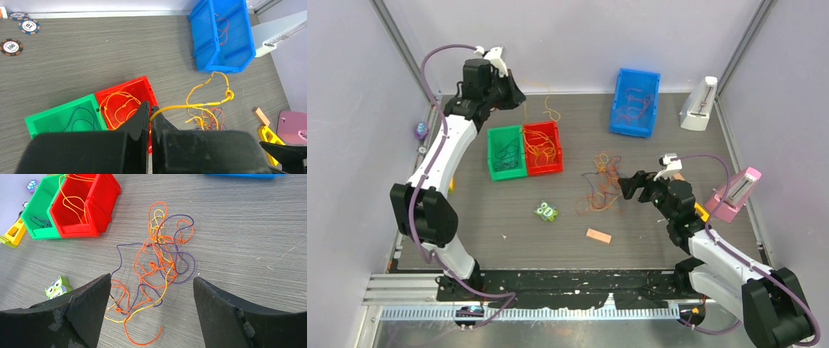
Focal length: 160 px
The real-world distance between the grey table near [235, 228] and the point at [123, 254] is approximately 21.3 centimeters.
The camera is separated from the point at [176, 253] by 27.9 centimeters.
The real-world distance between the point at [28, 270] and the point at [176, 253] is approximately 42.5 centimeters.
